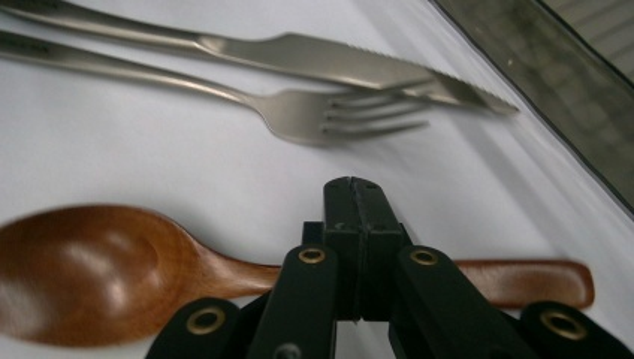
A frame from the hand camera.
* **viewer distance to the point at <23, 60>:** 13.9 centimeters
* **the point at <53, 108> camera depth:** 13.2 centimeters
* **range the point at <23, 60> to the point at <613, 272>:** 24.1 centimeters
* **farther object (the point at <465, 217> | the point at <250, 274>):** the point at <465, 217>
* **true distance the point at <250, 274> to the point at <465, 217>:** 7.6 centimeters
